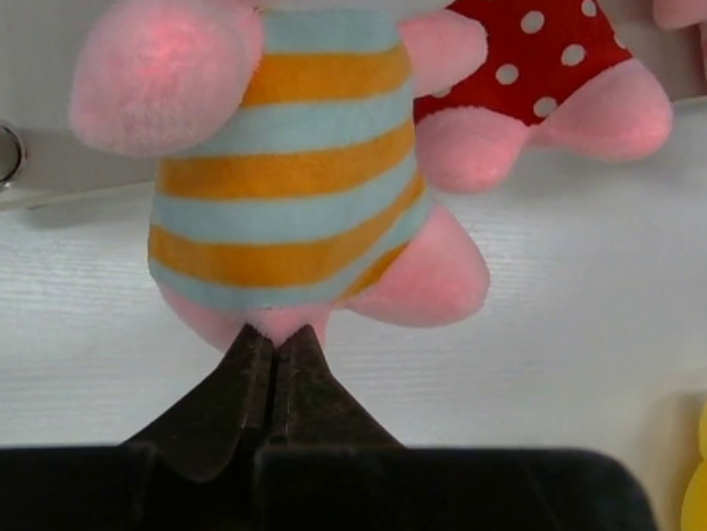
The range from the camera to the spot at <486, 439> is 36.3 cm.
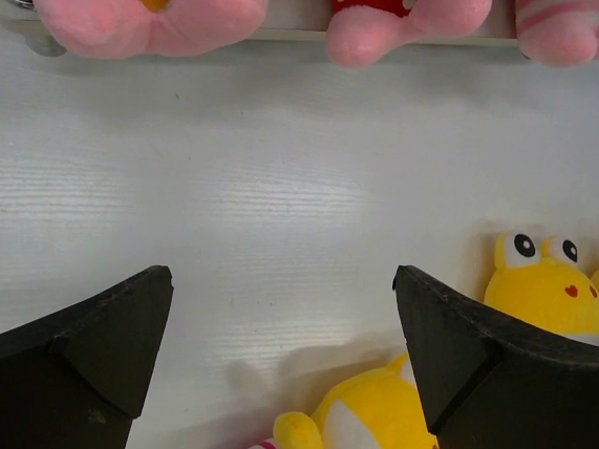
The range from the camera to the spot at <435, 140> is 39.1 cm.
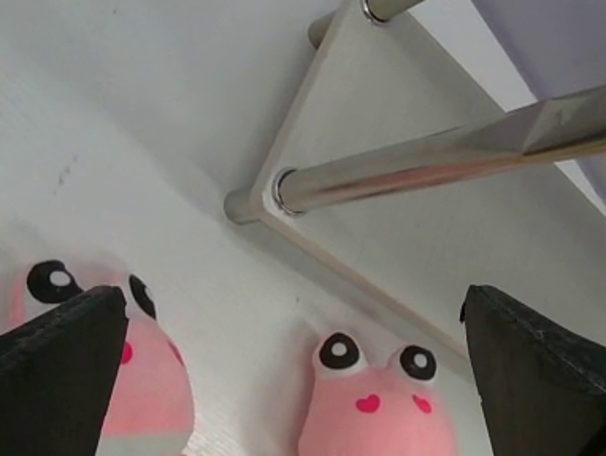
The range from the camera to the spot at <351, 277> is 41.5 cm.
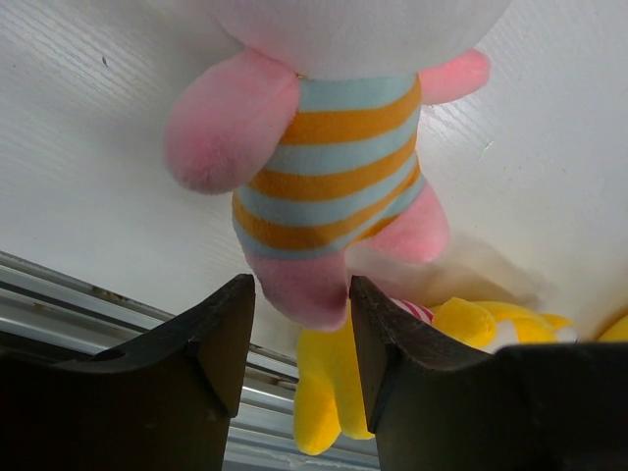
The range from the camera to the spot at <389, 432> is 8.0 cm.
